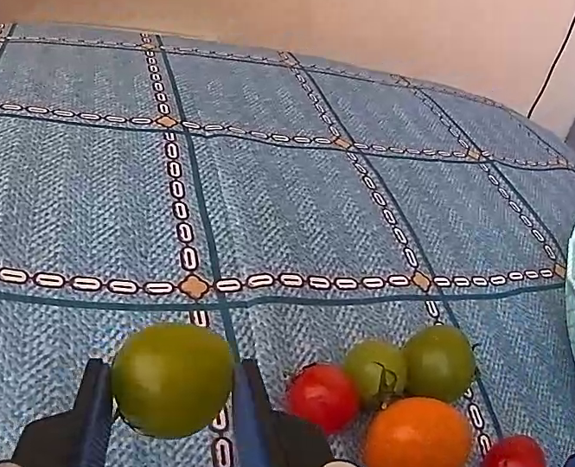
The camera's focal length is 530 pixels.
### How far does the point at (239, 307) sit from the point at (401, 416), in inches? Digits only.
3.5

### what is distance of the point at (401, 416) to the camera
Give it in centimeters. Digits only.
18.3

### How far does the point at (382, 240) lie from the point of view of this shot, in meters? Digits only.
0.299

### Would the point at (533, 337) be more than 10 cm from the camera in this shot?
yes

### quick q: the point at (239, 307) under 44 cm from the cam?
yes

